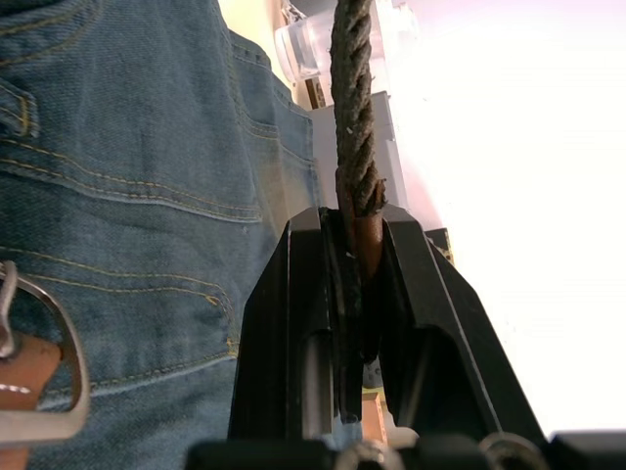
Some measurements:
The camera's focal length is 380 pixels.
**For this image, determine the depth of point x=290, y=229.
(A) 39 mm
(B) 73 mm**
B

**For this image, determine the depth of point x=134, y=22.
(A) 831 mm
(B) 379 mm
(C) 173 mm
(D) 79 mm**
C

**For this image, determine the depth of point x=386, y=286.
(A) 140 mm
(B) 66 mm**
B

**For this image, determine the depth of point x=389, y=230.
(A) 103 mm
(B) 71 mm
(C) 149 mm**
B

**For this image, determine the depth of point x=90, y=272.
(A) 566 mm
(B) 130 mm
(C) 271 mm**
B

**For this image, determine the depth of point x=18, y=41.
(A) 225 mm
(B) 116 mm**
B

